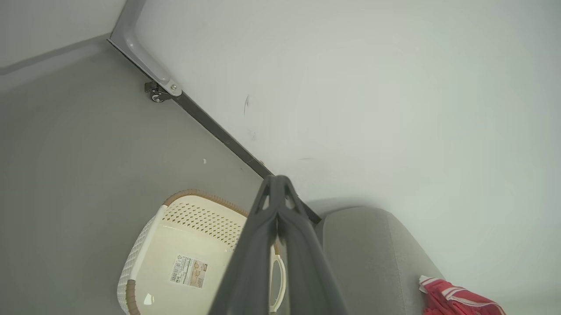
In this picture, how far from the camera is the spot at [80, 103]? Measure in metres. 0.455
Judging from the image, how far is the spot at [495, 146] from the spot at [502, 275]? Measure in metres. 0.830
Order the spot at [221, 181] and the spot at [310, 60] by distance to the camera: which is closest? spot at [310, 60]
Pick the nearer of the spot at [502, 275] and the spot at [184, 254]. spot at [184, 254]
distance camera the spot at [495, 146]
Measure in metres. 0.533
